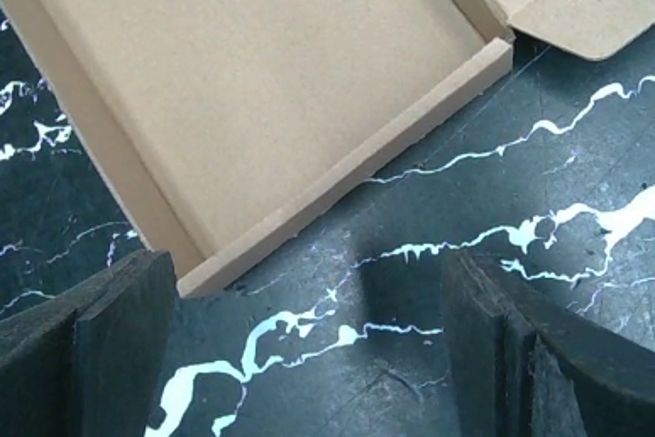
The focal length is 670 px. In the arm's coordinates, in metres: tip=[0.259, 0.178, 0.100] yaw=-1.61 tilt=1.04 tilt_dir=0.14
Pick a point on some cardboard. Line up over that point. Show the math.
Cardboard: at (241, 39)
Going straight down, the gripper lands at: (378, 268)
Error right in the picture ≈ -0.051 m
Error up in the picture ≈ 0.085 m
Picture right, in the arm's axes = (cos(yaw), sin(yaw)) = (cos(-1.61), sin(-1.61)) = (-0.039, -0.999)
Picture up, in the arm's axes = (-sin(yaw), cos(yaw)) = (0.999, -0.039)
Move = error right × picture right + error up × picture up = -0.051 × (-0.039, -0.999) + 0.085 × (0.999, -0.039) = (0.087, 0.048) m
Goal = tip + move = (0.259, 0.178) + (0.087, 0.048) = (0.346, 0.226) m
Distance to move = √(0.087² + 0.048²) = 0.099 m
Lined up before the move (within 0.02 m)? 0.099 ≥ 0.02, so no
